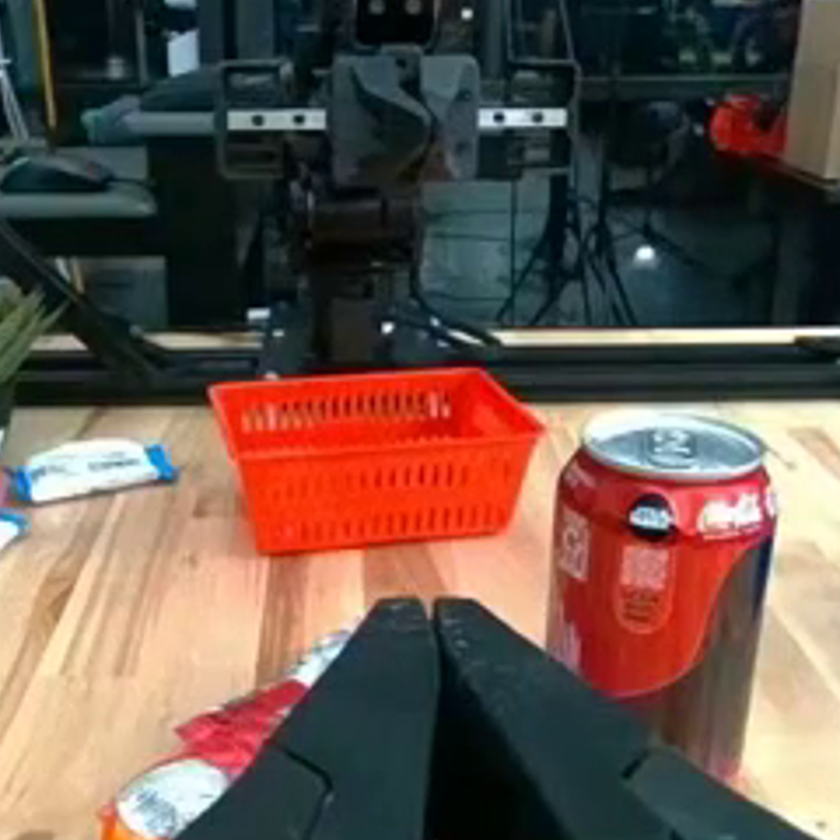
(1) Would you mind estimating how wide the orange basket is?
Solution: 14.1 cm.
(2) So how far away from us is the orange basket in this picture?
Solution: 53.1 cm.
